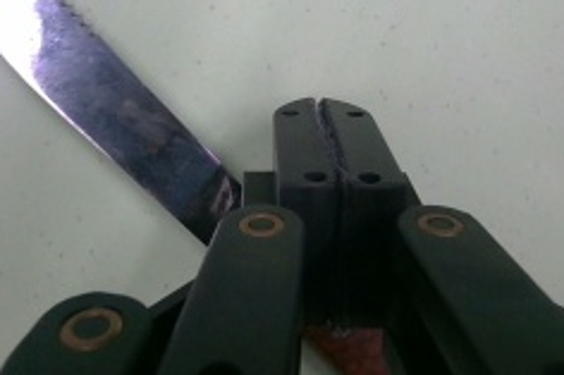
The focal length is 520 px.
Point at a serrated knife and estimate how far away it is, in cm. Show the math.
Location: (63, 58)
Opposite edges: (13, 68), (70, 10)
Size in the image = √((70 − 13)² + (68 − 10)²) = 81 px
Actual size ≈ 1.5 cm
Distance = focal length × actual size / size in the image = 520 × 1.5 / 81 = 9.6 cm
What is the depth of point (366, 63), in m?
0.108
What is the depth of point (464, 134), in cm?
11.3
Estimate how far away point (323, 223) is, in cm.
7.8
